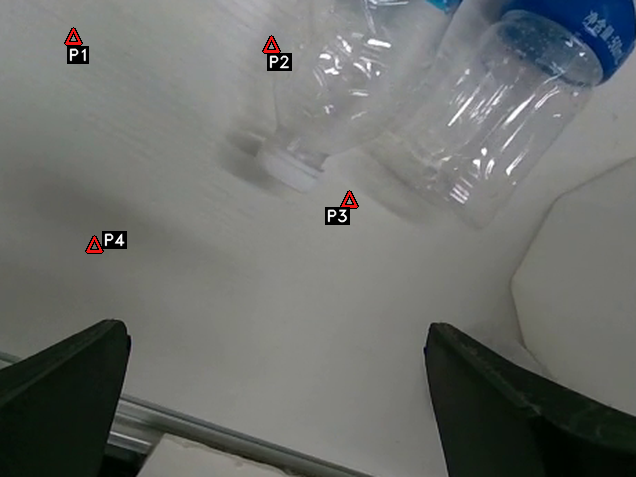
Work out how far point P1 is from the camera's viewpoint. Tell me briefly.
Maybe 24.6 cm.
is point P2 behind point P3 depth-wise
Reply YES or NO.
NO
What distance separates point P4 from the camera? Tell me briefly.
The camera is 28.5 cm from point P4.
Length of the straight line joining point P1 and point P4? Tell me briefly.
About 10.3 cm.
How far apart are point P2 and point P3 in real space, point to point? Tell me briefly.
I'd say 9.6 cm.
